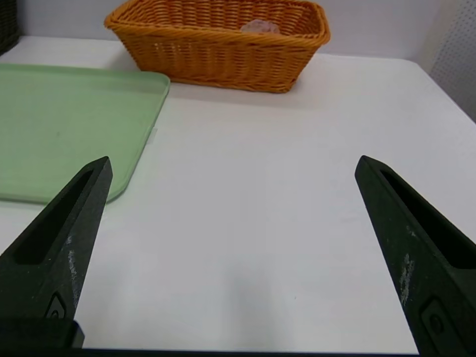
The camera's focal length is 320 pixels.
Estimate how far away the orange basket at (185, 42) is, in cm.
41.4
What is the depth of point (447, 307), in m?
0.07
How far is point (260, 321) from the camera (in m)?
0.21
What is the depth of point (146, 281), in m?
0.23
